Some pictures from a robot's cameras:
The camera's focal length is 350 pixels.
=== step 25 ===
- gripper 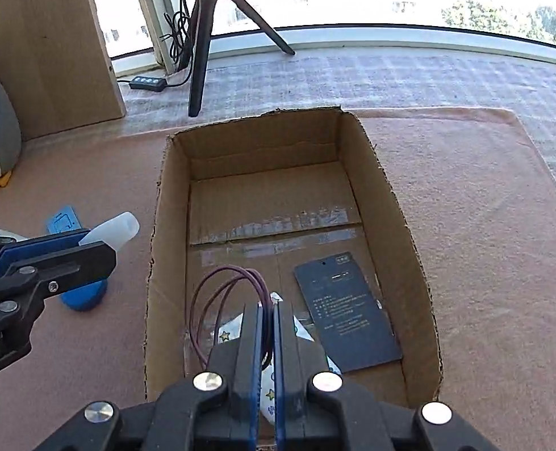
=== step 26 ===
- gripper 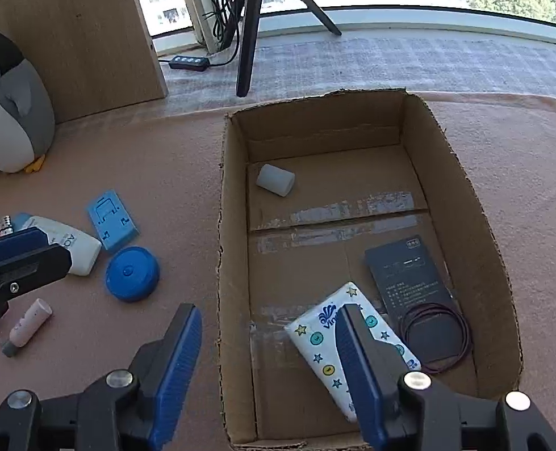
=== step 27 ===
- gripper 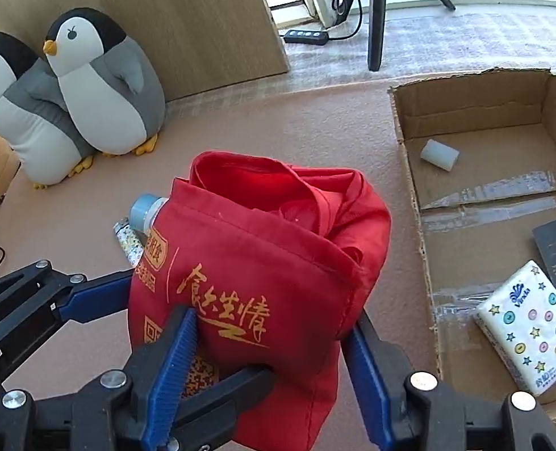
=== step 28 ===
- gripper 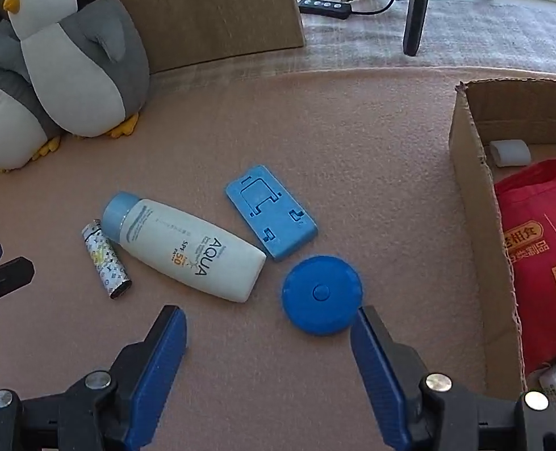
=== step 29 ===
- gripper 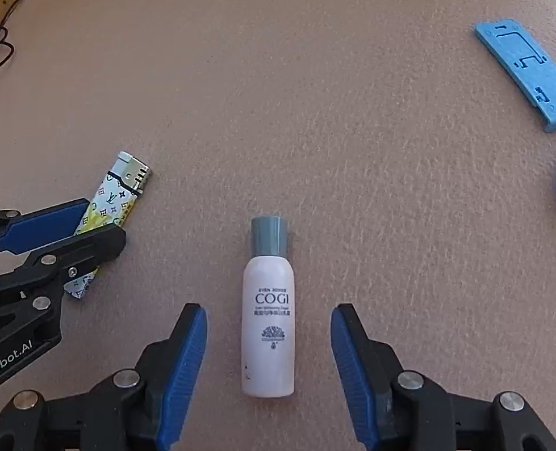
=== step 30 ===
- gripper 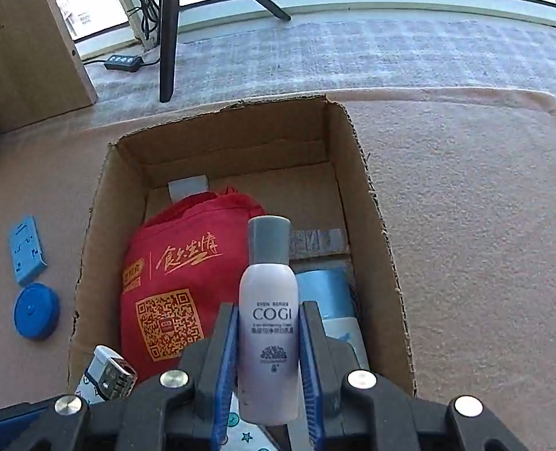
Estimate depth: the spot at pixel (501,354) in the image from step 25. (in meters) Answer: Approx. 0.221 metres
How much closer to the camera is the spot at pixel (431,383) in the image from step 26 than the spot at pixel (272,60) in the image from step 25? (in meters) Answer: 0.417 metres
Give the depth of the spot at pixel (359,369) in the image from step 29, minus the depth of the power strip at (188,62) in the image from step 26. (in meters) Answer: -0.381 metres
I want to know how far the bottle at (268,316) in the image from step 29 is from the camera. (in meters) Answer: Approx. 0.126 metres
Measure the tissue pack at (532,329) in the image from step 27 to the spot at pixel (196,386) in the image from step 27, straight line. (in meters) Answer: Approx. 0.192 metres
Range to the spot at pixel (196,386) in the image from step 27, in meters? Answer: Approx. 0.114 metres
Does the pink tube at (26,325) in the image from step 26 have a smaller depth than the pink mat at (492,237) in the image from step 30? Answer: Nope
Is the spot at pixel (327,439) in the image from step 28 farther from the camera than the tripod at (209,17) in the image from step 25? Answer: Nope
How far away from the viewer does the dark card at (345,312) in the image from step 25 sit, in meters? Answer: Approx. 0.250 metres
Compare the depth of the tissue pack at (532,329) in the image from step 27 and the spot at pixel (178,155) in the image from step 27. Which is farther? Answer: The spot at pixel (178,155) in the image from step 27
